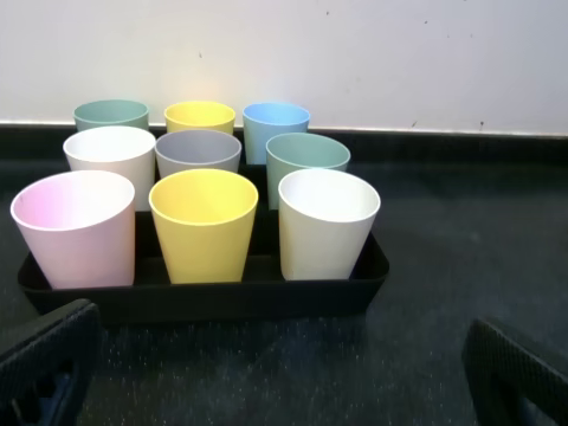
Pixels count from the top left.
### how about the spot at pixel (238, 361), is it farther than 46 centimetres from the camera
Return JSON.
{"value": false}

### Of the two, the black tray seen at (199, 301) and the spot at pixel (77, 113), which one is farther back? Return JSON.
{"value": "spot at pixel (77, 113)"}

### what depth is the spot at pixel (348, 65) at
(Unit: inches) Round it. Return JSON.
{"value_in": 18}

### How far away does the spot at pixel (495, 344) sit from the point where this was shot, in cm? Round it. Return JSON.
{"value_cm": 9}

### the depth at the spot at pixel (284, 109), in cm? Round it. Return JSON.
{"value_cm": 44}

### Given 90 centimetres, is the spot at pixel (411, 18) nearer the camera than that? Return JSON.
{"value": true}

